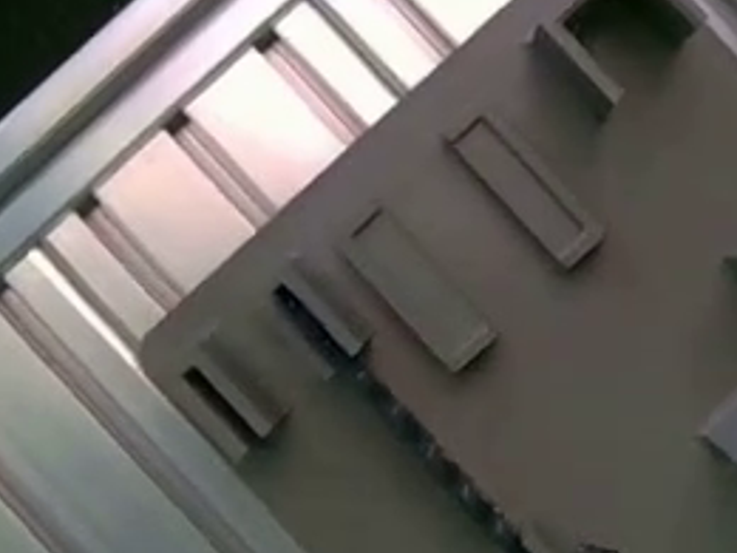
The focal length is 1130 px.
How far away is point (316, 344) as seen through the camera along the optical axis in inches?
13.51

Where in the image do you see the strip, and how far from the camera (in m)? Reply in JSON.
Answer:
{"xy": [318, 310], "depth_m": 0.342}

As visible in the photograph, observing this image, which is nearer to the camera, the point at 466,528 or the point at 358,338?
the point at 358,338

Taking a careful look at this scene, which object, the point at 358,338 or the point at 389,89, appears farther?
the point at 389,89

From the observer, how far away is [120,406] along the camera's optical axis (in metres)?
0.379

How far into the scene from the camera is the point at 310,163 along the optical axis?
14.52 inches

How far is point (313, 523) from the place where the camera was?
14.55 inches

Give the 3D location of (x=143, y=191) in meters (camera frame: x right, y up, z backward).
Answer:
(-0.073, 0.028, -0.375)

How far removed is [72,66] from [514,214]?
0.499 feet

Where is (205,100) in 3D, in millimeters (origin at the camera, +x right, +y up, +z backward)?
(-53, 58, -371)

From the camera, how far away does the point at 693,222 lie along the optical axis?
0.353 metres

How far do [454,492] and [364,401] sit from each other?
4.1 cm

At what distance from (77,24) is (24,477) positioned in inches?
34.29

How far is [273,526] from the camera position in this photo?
1.233 ft

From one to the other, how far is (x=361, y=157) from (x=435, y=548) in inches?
4.97

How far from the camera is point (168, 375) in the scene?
346 millimetres

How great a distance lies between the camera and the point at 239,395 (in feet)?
1.133
